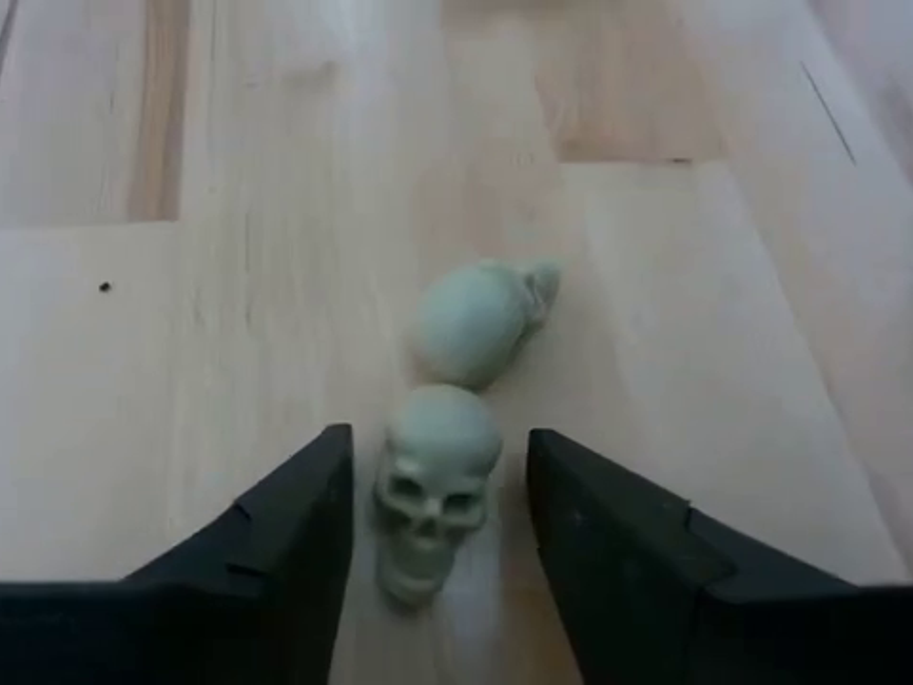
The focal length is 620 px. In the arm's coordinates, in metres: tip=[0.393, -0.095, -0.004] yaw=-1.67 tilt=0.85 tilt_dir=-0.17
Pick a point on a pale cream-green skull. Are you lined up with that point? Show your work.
Pale cream-green skull: pixel (438, 482)
Going straight down, the gripper lands at: (444, 455)
Offset right in the picture: about -0.003 m
Offset up in the picture: about -0.008 m
Picture right, in the arm's axes = (cos(yaw), sin(yaw)) = (cos(-1.67), sin(-1.67)) = (-0.099, -0.995)
Picture up, in the arm's axes = (-sin(yaw), cos(yaw)) = (0.995, -0.099)
Move = offset right * picture right + offset up * picture up = -0.003 * (-0.099, -0.995) + (-0.008) * (0.995, -0.099) = (-0.008, 0.004) m
Goal = tip + move = (0.393, -0.095) + (-0.008, 0.004) = (0.385, -0.091) m
Length of the move = sqrt((-0.008)^2 + 0.004^2) = 0.009 m
Lined up (within 0.02 m)? 0.009 < 0.02, so yes
